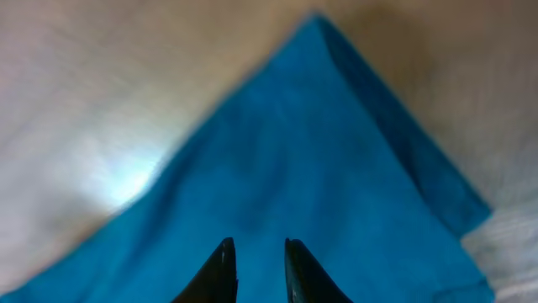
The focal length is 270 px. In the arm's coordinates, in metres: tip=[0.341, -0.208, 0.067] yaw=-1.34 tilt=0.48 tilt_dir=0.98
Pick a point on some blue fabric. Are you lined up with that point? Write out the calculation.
Blue fabric: pixel (311, 164)
Where the gripper would land: (308, 199)
Gap right in the image ≈ 0.002 m
Gap up in the image ≈ 0.021 m
Image right, in the arm's axes = (cos(yaw), sin(yaw)) = (cos(-1.34), sin(-1.34)) = (0.229, -0.973)
Image up, in the arm's axes = (-sin(yaw), cos(yaw)) = (0.973, 0.229)
Move = gap right · image right + gap up · image up = 0.002 · (0.229, -0.973) + 0.021 · (0.973, 0.229) = (0.021, 0.003) m
Target = tip + move = (0.341, -0.208) + (0.021, 0.003) = (0.362, -0.205) m
Length of the move = √(0.021² + 0.003²) = 0.021 m
Lined up (within 0.02 m)? 0.021 ≥ 0.02, so no
